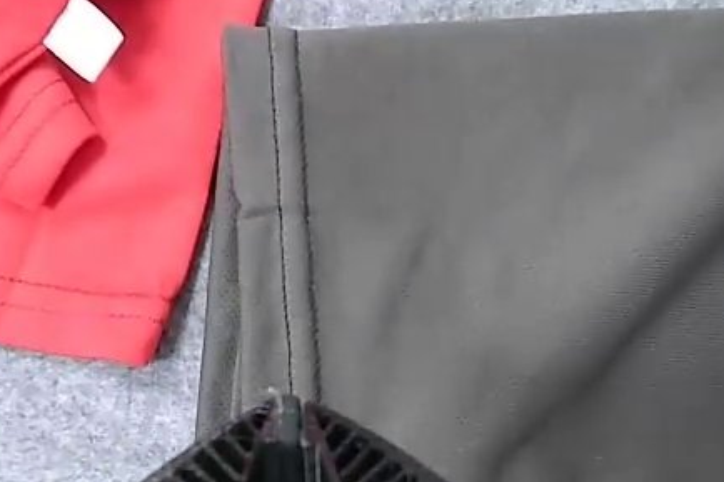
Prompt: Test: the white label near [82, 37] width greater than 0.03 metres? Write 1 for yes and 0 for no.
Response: 0

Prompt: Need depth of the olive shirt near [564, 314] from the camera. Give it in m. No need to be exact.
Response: It's 0.18 metres away.

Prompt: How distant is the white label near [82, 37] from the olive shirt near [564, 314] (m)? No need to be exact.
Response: About 0.14 metres, straight-line.

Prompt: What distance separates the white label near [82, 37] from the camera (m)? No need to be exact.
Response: Close to 0.19 metres.

